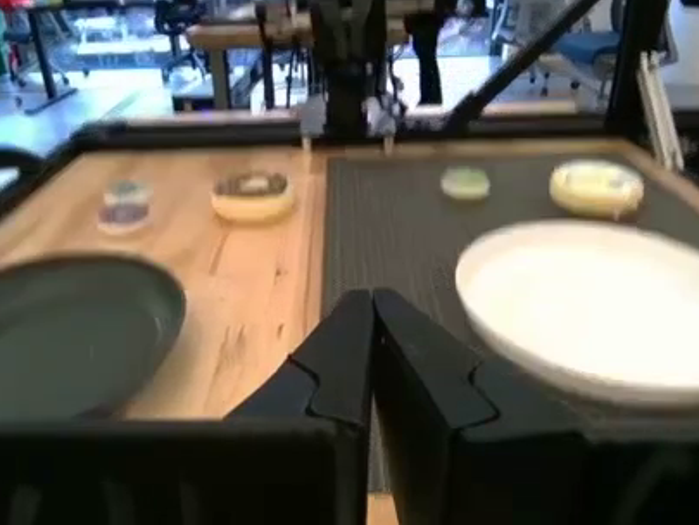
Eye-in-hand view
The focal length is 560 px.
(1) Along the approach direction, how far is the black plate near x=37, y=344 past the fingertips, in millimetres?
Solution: 222 millimetres.
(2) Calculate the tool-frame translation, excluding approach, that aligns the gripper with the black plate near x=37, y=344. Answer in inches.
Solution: Left by 7.9 inches and down by 5.8 inches.
